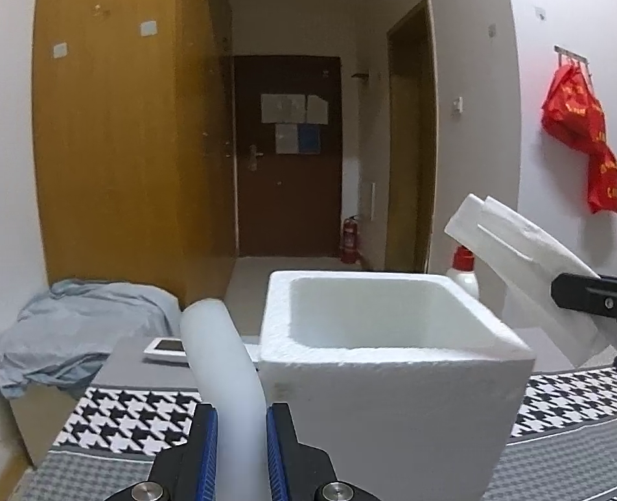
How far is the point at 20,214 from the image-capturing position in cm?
118.1

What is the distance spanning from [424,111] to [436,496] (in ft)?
8.394

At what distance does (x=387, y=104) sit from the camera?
2899 mm

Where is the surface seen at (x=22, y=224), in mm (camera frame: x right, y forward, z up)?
(-1031, 1191, 135)

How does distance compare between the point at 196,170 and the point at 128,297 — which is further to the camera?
the point at 196,170

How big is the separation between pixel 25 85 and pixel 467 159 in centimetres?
192.9

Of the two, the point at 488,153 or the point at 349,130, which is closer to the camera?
the point at 488,153

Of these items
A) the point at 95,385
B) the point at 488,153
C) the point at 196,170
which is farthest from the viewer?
the point at 196,170

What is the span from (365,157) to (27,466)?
11.384 feet

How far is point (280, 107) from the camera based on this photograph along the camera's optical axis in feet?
12.345

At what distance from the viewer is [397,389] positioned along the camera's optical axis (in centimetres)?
21.2

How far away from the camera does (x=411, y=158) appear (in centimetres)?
286.2

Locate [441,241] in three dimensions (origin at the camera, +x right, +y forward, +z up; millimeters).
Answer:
(738, 2141, 67)

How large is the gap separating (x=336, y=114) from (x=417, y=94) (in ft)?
4.037

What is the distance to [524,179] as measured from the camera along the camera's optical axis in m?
1.377

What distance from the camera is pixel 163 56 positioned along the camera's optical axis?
1.253 meters

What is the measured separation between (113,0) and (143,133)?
1.889 feet

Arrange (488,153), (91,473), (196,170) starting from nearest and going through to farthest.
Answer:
(91,473) < (488,153) < (196,170)

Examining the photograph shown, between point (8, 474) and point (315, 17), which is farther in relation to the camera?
point (315, 17)

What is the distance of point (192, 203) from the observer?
5.392ft

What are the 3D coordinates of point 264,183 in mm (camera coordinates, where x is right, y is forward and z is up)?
(-418, 3915, 672)

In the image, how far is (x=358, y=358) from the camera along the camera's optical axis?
0.211 metres

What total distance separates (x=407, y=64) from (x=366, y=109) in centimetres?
89.3
